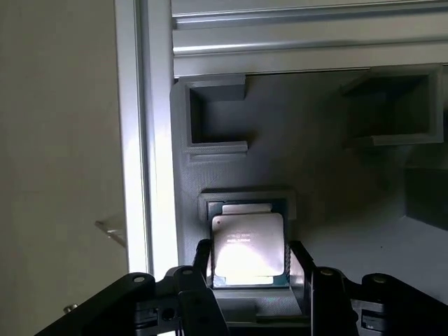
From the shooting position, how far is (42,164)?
1.029m

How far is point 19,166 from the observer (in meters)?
1.036

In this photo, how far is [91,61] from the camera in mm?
1011

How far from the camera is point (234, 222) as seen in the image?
0.160 m

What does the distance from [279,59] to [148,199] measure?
125mm

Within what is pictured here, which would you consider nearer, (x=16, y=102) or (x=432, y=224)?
(x=432, y=224)

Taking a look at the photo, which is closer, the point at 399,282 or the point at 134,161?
the point at 399,282

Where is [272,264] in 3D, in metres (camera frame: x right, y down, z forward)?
(0.028, 0.055, 0.160)

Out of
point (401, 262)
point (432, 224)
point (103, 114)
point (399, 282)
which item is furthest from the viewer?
point (103, 114)

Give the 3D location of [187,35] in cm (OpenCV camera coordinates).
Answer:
(-2.4, -8.8, 17.8)

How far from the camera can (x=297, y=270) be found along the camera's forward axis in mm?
135

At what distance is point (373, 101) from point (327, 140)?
0.120ft

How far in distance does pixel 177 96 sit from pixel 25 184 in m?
1.133

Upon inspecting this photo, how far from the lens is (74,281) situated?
1028 millimetres

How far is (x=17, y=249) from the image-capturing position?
1.044m

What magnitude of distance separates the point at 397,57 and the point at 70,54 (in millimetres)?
1144

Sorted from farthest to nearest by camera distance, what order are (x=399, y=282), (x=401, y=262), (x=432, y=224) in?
(x=401, y=262) → (x=432, y=224) → (x=399, y=282)

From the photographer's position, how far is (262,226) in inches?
6.26

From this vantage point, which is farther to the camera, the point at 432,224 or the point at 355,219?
the point at 355,219

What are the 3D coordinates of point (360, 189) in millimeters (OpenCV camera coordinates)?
(85, 12, 170)

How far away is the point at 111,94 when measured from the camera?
100.8 centimetres

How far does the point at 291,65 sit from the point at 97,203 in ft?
3.286

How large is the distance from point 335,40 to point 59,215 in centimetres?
112.6
